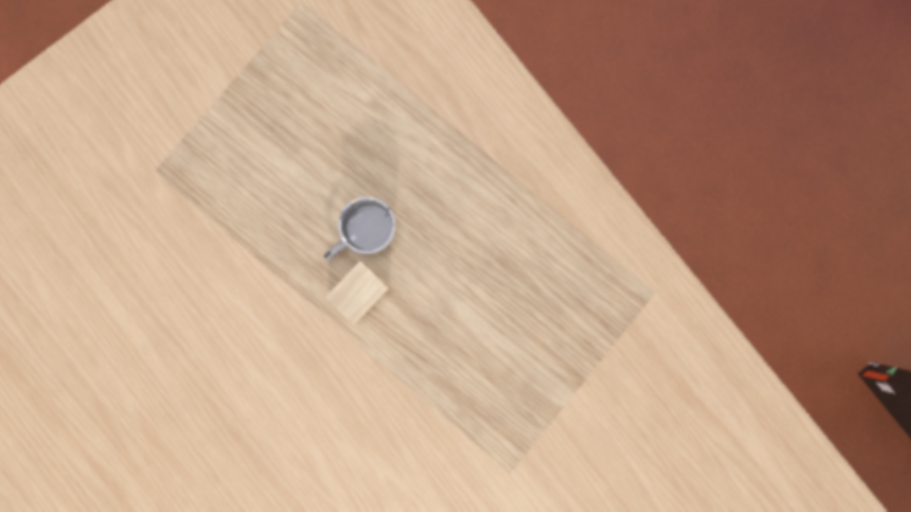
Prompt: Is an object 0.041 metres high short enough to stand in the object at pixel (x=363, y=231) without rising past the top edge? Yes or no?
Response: Yes

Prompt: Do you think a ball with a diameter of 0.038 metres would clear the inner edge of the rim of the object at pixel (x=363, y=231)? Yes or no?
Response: Yes

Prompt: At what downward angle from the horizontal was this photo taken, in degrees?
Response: Approx. 87 degrees

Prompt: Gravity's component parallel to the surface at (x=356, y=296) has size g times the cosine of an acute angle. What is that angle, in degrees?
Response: Approx. 90 degrees

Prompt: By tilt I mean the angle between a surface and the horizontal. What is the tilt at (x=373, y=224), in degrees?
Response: Approx. 0 degrees

